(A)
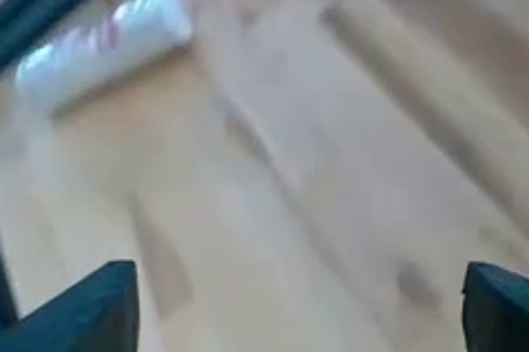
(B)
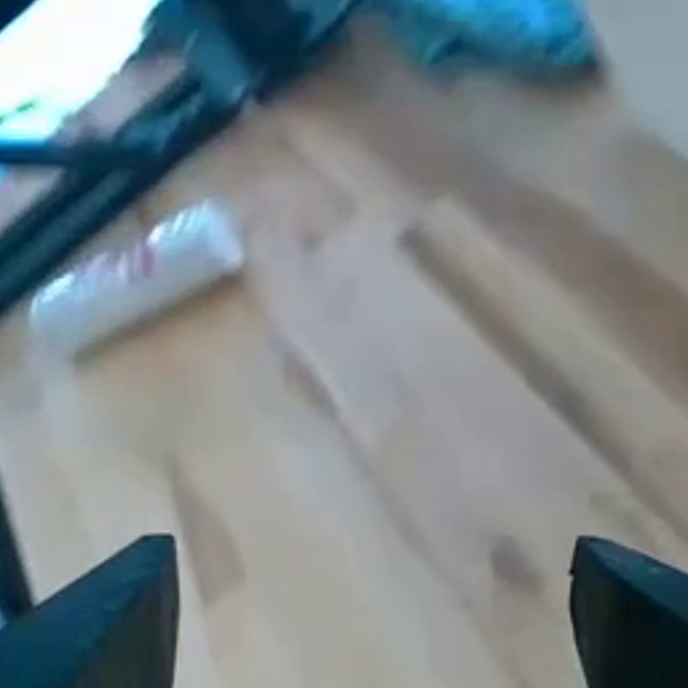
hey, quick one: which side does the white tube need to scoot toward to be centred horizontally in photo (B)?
right
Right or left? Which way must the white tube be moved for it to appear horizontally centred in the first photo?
right
